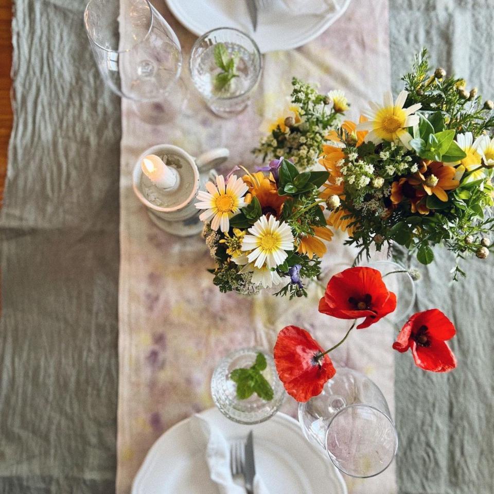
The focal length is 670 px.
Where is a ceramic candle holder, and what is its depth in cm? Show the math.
Pixel: (180, 196)
Endpoints: (160, 227), (192, 156)
Span in the image = sqrt((192 - 160)^2 + (227 - 156)^2) = 78 px
True span ≈ 9.9 cm
Distance = focal length * true span / span in the image = 670 * 9.9 / 78 = 85.0 cm
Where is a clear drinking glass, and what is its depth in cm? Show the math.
Pixel: (351, 424)
Endpoints: (326, 383), (380, 472)
Span in the image = sqrt((380 - 326)^2 + (472 - 383)^2) = 104 px
True span ≈ 11.5 cm
Distance = focal length * true span / span in the image = 670 * 11.5 / 104 = 74.1 cm
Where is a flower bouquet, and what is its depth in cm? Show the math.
Pixel: (265, 229)
Endpoints: (239, 292), (292, 164)
Span in the image = sqrt((292 - 239)^2 + (292 - 164)^2) = 139 px
True span ≈ 14.6 cm
Distance = focal length * true span / span in the image = 670 * 14.6 / 139 = 70.4 cm
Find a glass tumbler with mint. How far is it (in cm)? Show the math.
Pixel: (226, 70)
Endpoints: (223, 28), (229, 116)
Span in the image = sqrt((229 - 223)^2 + (116 - 28)^2) = 88 px
True span ≈ 12.4 cm
Distance = focal length * true span / span in the image = 670 * 12.4 / 88 = 94.4 cm
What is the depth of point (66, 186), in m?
0.981
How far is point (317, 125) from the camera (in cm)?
83.9
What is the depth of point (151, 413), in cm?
92.1
